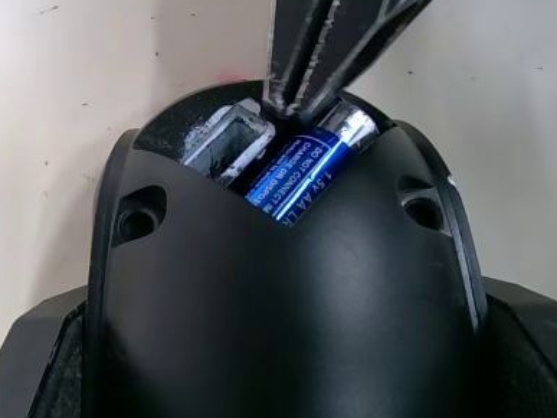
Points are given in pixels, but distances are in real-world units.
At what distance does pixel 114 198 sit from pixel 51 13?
2.83 inches

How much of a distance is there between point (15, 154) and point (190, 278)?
64 millimetres

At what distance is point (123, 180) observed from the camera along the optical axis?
0.278 ft

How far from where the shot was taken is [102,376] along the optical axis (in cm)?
7.2

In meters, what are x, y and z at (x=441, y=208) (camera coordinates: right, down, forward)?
(0.024, 0.000, 0.087)

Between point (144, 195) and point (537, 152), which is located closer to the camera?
point (144, 195)

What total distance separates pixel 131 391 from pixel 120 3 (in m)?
0.098

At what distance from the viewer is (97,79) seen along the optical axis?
0.126 m

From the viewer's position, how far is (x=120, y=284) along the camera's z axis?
7.7 cm

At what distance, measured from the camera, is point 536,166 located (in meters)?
0.122

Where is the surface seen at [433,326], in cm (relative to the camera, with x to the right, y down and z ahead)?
(2.1, 1.6, 7.9)

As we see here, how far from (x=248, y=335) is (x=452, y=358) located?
28 mm

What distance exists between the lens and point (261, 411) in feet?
0.234

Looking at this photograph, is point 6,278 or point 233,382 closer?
point 233,382

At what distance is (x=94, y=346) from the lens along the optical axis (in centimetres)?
7.4

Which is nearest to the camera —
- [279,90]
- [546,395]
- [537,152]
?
[546,395]

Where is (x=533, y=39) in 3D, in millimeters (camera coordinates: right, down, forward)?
(57, -38, 135)

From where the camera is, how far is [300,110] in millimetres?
88

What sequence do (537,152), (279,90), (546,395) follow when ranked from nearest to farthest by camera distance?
(546,395) → (279,90) → (537,152)

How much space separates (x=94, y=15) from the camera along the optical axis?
13.2 centimetres
